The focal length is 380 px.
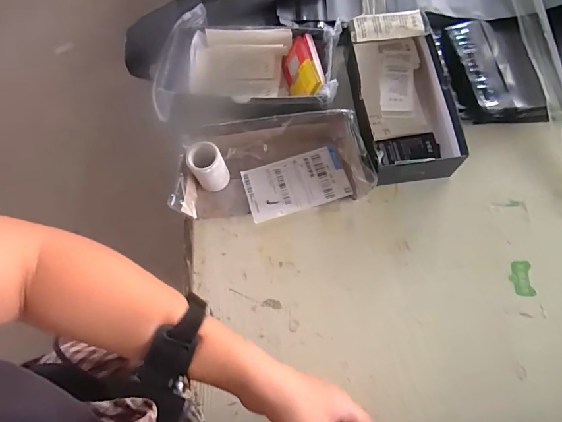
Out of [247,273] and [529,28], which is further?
[529,28]

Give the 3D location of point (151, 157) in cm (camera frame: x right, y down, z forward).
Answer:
(-62.8, -25.7, 184.8)

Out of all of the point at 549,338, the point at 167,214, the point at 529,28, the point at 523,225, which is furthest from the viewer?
the point at 167,214

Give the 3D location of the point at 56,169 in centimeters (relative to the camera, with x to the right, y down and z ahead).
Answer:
(-112.3, -20.6, 192.4)

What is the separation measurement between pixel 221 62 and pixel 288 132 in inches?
6.03

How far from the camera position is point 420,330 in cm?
43.1

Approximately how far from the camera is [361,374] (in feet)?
1.380

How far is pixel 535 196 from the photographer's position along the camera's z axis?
0.466 metres

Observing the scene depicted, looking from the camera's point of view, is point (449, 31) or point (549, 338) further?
point (449, 31)

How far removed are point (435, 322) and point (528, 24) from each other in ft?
1.412

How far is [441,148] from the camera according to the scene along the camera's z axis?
0.493 meters

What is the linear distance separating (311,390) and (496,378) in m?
0.218

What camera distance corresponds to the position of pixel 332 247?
0.468 metres

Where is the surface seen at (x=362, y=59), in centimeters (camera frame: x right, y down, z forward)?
(11.3, -20.8, 52.0)

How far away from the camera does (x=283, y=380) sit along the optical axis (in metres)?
0.329

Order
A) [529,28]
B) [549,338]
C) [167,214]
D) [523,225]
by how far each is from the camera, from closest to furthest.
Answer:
[549,338], [523,225], [529,28], [167,214]

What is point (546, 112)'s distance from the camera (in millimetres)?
488

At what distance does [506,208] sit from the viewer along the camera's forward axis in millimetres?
465

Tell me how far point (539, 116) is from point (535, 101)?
21 millimetres

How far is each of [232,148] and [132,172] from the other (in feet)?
4.917

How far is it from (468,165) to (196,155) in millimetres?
344

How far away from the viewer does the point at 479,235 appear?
1.494 ft
